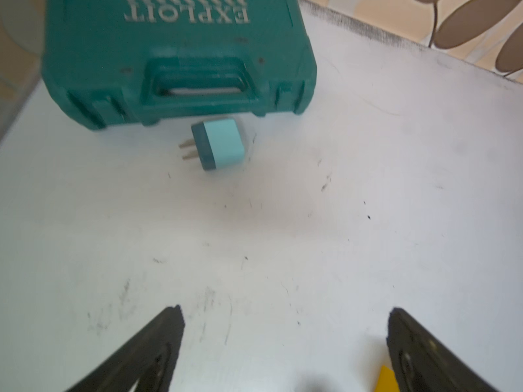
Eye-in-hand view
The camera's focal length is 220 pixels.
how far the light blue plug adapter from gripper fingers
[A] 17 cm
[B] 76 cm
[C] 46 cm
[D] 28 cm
[A]
